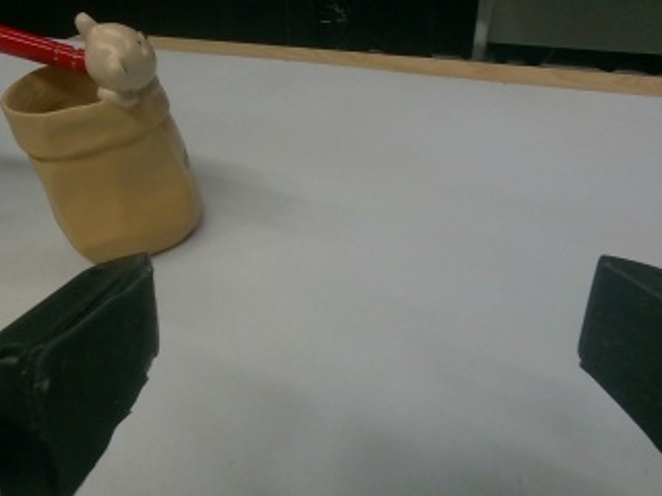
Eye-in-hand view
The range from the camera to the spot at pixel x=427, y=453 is 143 mm.
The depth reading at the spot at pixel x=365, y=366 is 169 mm.
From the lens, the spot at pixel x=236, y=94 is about 376 mm away.
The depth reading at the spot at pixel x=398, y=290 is 197 mm.
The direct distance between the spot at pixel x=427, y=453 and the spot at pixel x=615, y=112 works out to 281 mm.
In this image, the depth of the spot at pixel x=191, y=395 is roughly 164 mm.
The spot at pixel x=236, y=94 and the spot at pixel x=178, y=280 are 220 mm apart.
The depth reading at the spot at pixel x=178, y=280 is 211 mm.
